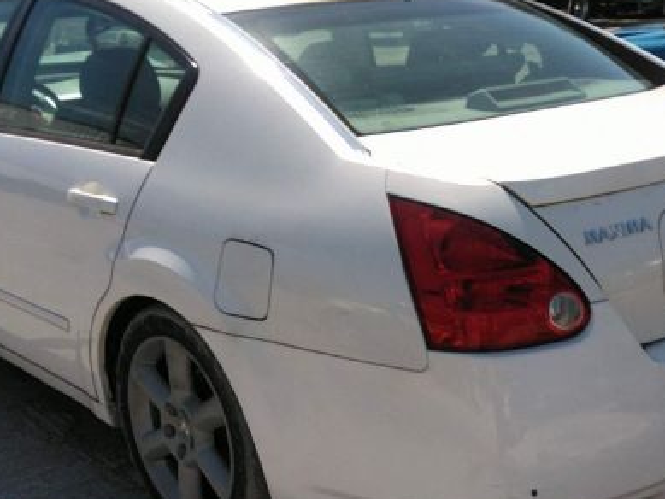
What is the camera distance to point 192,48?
331 cm

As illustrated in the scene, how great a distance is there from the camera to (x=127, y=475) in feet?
12.9

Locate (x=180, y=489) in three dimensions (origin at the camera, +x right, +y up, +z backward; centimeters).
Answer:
(-46, -72, -341)

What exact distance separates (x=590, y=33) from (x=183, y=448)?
206cm

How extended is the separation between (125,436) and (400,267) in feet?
4.48

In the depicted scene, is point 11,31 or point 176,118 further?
point 11,31

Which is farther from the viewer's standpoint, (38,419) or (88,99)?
(38,419)

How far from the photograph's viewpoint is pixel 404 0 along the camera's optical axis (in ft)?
12.5

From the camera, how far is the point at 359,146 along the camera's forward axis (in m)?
2.86

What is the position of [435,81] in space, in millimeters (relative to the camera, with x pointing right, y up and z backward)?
(300, 487, -3386)

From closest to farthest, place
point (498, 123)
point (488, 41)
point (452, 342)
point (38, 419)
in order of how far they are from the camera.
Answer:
point (452, 342), point (498, 123), point (488, 41), point (38, 419)

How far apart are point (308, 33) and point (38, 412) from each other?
79.1 inches

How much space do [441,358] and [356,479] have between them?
1.39 feet

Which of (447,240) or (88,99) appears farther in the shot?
(88,99)

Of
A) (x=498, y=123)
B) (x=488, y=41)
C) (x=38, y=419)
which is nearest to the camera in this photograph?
(x=498, y=123)

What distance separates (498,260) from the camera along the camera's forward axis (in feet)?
8.30

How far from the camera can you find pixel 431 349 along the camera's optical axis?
254 centimetres

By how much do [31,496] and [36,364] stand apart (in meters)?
0.45

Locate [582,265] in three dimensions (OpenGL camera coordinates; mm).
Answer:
(566, -37, -2588)

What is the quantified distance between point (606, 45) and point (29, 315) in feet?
7.15

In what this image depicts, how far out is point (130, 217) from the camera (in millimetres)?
3268

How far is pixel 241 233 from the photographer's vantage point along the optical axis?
2914 mm

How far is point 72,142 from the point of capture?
144 inches
